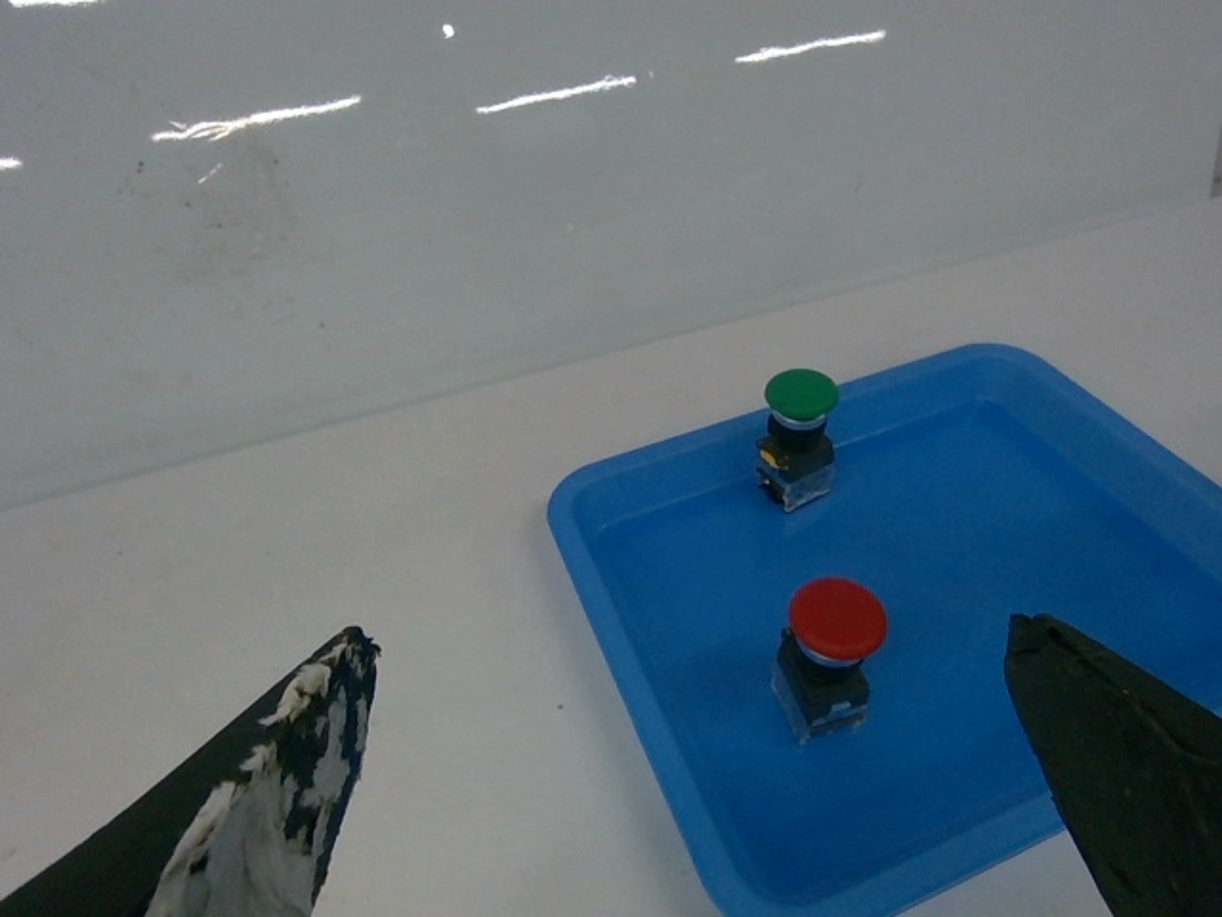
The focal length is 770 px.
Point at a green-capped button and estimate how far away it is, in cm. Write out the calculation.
Location: (799, 396)
Endpoints: (766, 395), (837, 395)
Apparent span = 837 − 766 = 71 px
Physical span ≈ 3.6 cm
Distance = focal length × physical span / apparent span = 770 × 3.6 / 71 = 39.0 cm
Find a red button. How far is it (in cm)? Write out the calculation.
Location: (837, 619)
Endpoints: (795, 597), (882, 641)
Apparent span = √((882 − 795)² + (641 − 597)²) = 97 px
Physical span ≈ 3.6 cm
Distance = focal length × physical span / apparent span = 770 × 3.6 / 97 = 28.6 cm
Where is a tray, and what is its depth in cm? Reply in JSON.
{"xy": [995, 495], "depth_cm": 43.7}
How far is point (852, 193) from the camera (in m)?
0.600
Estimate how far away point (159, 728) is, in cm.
37.5
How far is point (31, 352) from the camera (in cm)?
48.6
